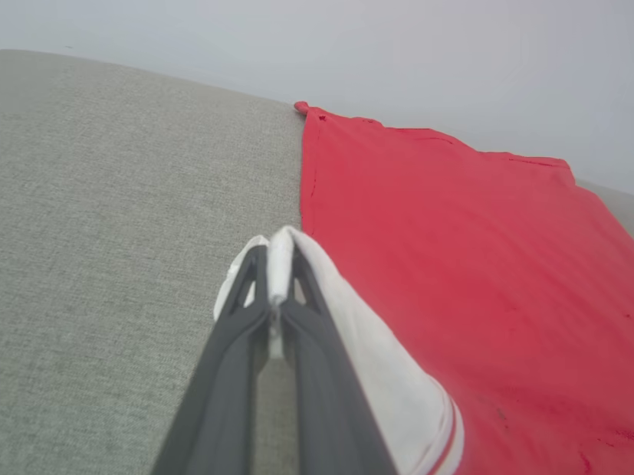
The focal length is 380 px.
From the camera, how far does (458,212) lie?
335 millimetres

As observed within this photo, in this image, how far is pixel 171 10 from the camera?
0.521 meters

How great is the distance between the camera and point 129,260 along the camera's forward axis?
8.35 inches

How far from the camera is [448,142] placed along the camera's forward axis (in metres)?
0.441

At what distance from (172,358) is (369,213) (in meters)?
0.185

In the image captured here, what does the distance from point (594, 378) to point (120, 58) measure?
2.271 feet

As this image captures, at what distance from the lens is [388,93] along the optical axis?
1.996 ft

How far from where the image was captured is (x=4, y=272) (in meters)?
0.188

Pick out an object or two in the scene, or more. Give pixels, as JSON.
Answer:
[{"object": "sleeve cloth", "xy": [356, 348]}]

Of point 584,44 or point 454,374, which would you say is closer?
point 454,374

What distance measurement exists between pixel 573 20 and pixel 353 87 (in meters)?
0.322

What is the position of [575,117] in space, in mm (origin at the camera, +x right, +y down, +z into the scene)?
(429, -200, 637)

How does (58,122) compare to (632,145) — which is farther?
(632,145)

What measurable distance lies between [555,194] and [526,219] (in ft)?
0.298

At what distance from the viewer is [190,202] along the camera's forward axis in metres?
0.256

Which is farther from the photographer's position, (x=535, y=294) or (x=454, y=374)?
(x=535, y=294)

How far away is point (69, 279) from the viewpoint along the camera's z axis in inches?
7.69

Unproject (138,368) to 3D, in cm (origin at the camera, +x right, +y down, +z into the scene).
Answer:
(-8.6, 6.3, 17.6)
